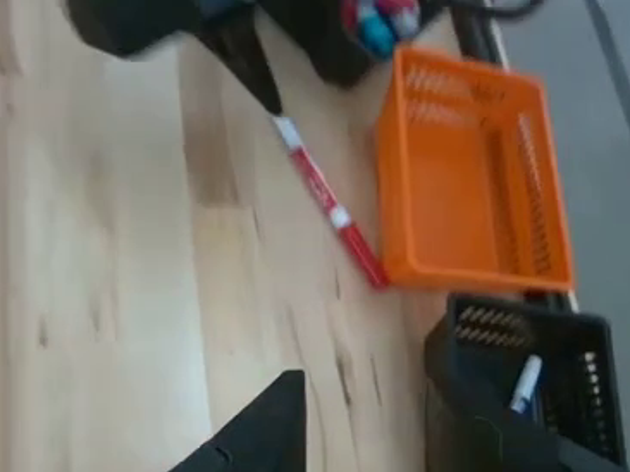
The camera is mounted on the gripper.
What distance lies between the orange bin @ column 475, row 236 and the tips of the gripper, in centimeters? Just the number.
30.5
am I lined up on the red marker to within 2 cm
yes
Where does the black plastic basket @ column 503, row 331 sit, left or right, with respect to the gripper?
right
What's the distance from my viewpoint to the red marker, in centimeters? Just the number.
35.6
Work out how far the black plastic basket @ column 503, row 331 is from the camera's viewpoint. Measure in centimeters. Just the number.
34.7
